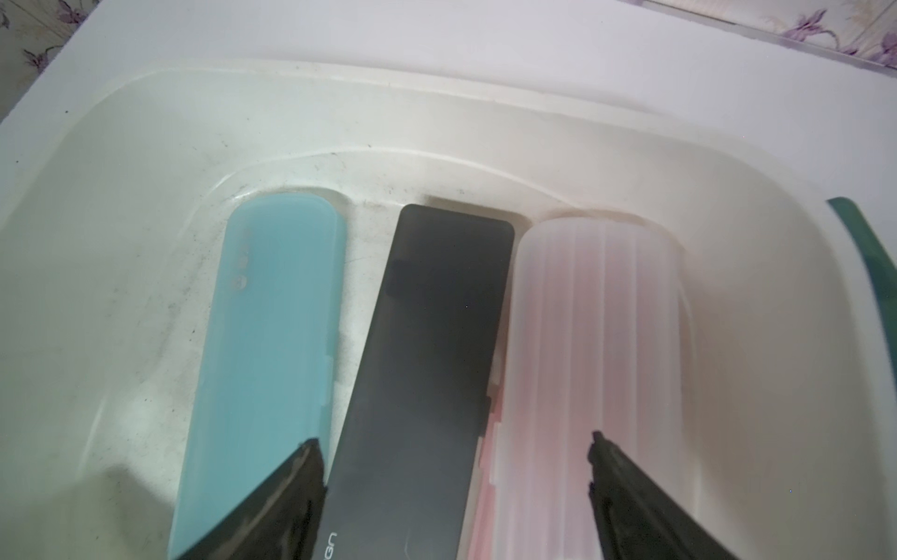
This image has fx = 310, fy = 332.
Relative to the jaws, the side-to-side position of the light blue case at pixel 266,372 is 0.104 meters left.
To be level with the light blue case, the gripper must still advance 0.073 meters.
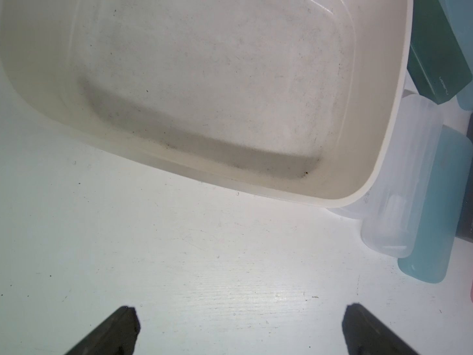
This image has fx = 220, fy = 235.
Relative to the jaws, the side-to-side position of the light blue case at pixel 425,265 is 0.276 meters right.
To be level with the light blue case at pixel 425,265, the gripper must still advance 0.183 meters.
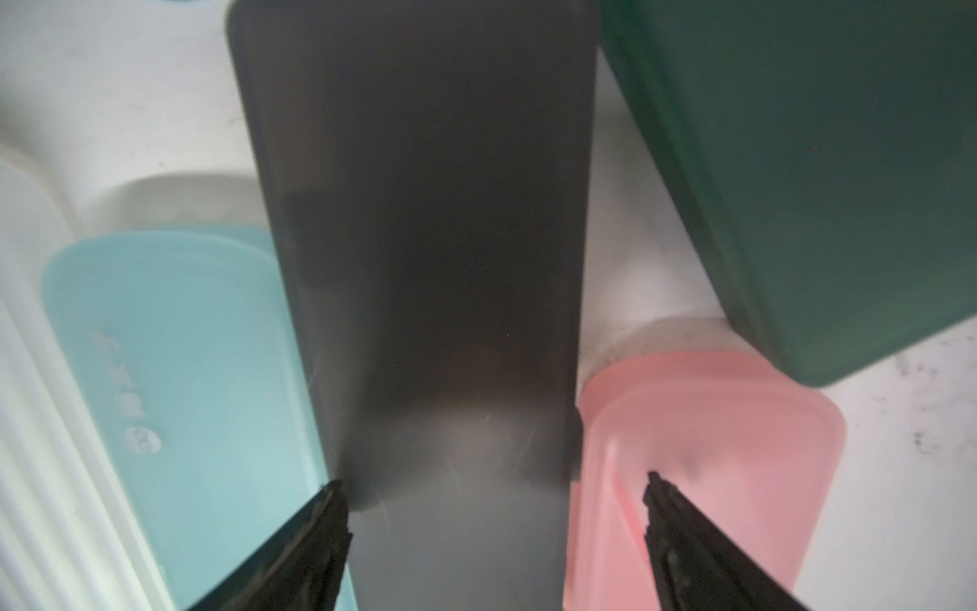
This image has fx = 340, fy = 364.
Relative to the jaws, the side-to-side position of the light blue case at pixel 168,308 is 0.101 meters left.
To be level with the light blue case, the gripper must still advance 0.031 meters.
